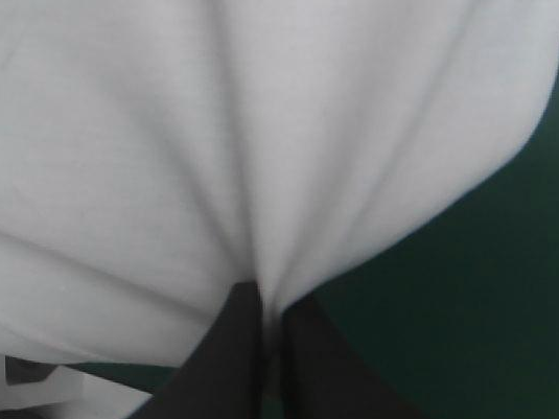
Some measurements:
* **nearer the camera, point x=531, y=177 or point x=349, y=289:** point x=531, y=177
* **point x=501, y=251 depth:** 14.8 centimetres
* **camera range to point x=461, y=383:** 17.0 centimetres
* **point x=442, y=411 / point x=531, y=177 distance:** 8.4 centimetres
* **closer to viewer point x=508, y=239 vs point x=442, y=411:** point x=508, y=239
